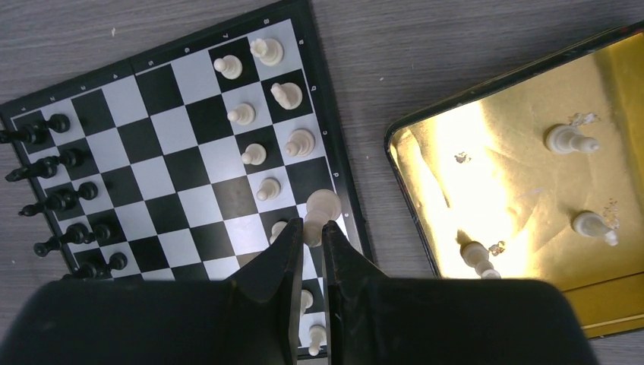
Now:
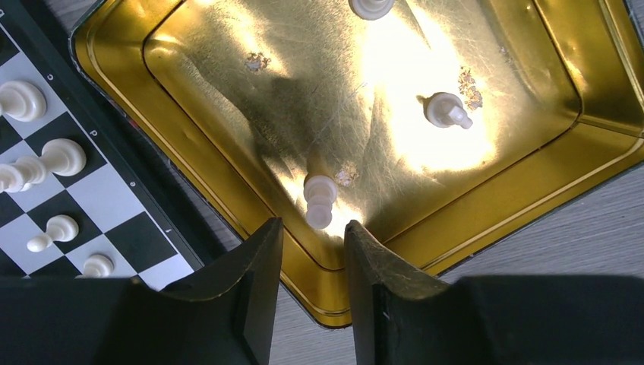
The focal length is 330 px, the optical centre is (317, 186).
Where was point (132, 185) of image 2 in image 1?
[345, 215]
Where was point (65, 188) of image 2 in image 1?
[295, 204]
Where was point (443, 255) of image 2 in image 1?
hidden
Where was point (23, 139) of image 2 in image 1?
[284, 165]
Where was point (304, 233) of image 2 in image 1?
hidden
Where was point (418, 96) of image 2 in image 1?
[569, 209]
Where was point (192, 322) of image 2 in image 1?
on the gripper
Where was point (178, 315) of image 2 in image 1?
on the gripper
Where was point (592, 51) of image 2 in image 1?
out of view
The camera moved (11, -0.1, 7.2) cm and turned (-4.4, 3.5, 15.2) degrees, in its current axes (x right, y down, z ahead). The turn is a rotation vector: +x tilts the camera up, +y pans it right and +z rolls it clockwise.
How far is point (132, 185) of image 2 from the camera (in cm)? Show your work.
In image 1: (345, 215)
Lens distortion: small
With the camera's turn undone = (345, 215) rotated by (4.4, -3.5, -15.2) degrees = (328, 184)
Disparity in x = 328 - 132 = 196 px
Pixels from centre = 328 - 317 = 11 px
Depth = (focal length * move right - pixels from centre * move ahead) / disparity = (330 * 11 - 11 * 7.2) / 196 = (3630 - 79.2) / 196 = 3550.8 / 196 = 18.1 cm
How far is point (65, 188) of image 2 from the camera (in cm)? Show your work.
In image 1: (295, 204)
Lens distortion: small
With the camera's turn undone = (295, 204) rotated by (4.4, -3.5, -15.2) degrees = (277, 187)
Disparity in x = 277 - 65 = 212 px
Pixels from centre = 277 - 317 = -40 px
Depth = (focal length * move right - pixels from centre * move ahead) / disparity = (330 * 11 - (-40) * 7.2) / 212 = (3630 - (-288)) / 212 = 3918 / 212 = 18.5 cm
